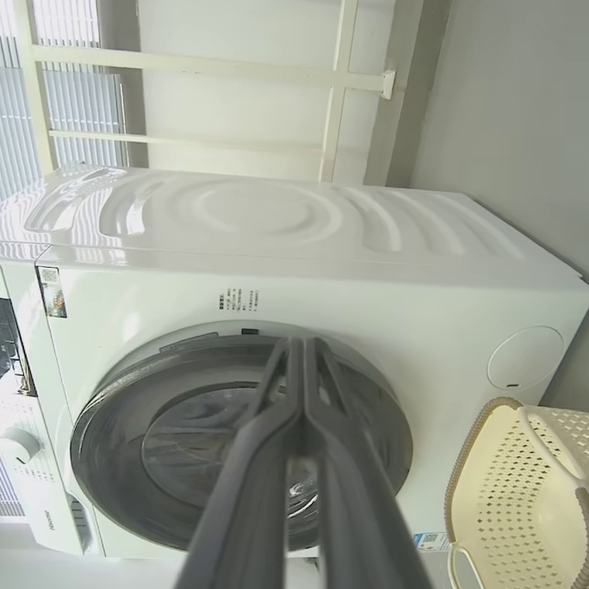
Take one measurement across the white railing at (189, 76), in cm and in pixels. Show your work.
True size ≈ 94.4 cm
Edge pixels: (23, 76), (394, 76)
Size in the image = 394 - 23 = 371 px
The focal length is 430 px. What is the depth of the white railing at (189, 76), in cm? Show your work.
Distance from the camera = focal length × true size / size in the image = 430 × 94.4 / 371 = 109.4 cm
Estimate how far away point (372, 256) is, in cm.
54.1
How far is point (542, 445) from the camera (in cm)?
43.1
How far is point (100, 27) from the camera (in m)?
1.124
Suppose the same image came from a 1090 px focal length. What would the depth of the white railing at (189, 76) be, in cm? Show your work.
Distance from the camera = focal length × true size / size in the image = 1090 × 94.4 / 371 = 277.3 cm
